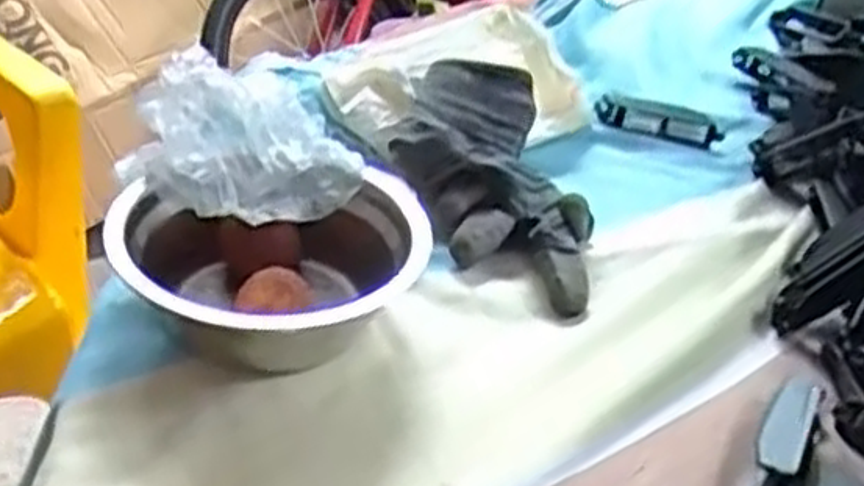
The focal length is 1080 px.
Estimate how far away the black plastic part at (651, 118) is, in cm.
66.1
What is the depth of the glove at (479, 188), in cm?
55.3
